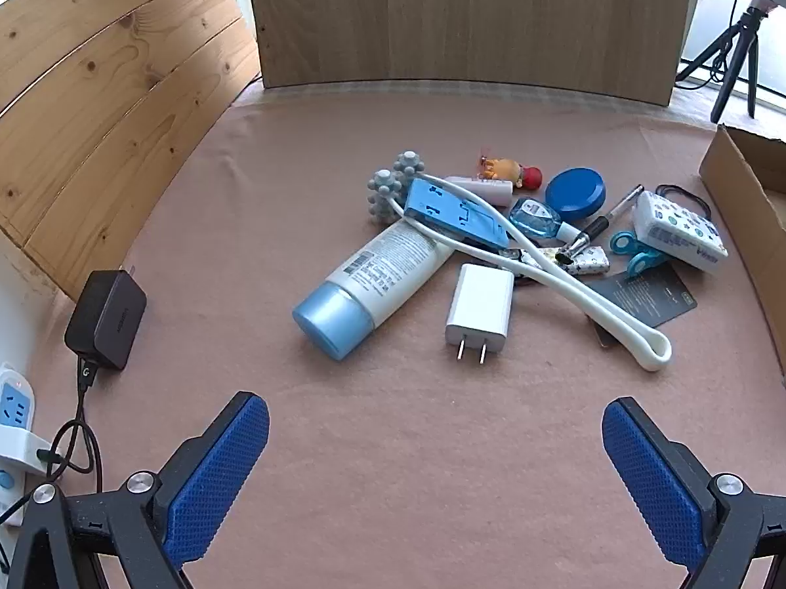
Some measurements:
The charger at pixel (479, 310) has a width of 3.4 centimeters.
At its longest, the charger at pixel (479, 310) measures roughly 5.2 centimeters.
